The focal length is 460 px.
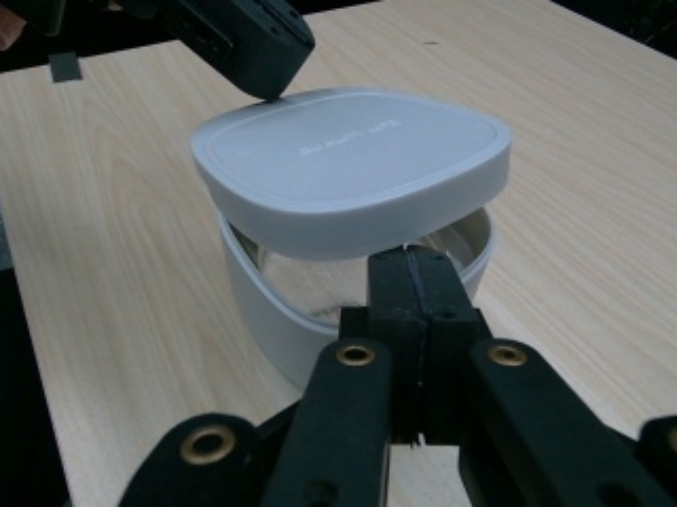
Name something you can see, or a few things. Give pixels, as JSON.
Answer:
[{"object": "lid", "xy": [352, 167]}]

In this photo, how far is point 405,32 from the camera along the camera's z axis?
46.0 cm

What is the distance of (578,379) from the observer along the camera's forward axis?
21.5 centimetres

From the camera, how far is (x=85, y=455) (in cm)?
19.0

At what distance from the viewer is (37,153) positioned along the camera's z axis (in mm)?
315

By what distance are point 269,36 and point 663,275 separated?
25.8cm

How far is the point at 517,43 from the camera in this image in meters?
0.459

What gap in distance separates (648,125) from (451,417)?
15.71 inches

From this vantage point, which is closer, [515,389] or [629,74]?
[515,389]

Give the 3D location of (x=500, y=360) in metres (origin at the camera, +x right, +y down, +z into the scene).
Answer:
(0.024, 0.016, 0.068)

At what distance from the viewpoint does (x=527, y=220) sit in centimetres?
28.6

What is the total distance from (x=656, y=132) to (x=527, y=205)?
16.6cm

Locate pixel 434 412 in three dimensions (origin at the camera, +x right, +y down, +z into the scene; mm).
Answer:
(16, 27, 76)

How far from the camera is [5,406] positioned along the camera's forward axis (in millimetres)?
286

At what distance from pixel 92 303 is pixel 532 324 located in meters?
0.225

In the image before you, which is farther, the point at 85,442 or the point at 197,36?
the point at 85,442

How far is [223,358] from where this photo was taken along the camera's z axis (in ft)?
0.716

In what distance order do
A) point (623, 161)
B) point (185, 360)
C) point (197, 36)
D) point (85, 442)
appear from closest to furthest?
point (197, 36), point (85, 442), point (185, 360), point (623, 161)
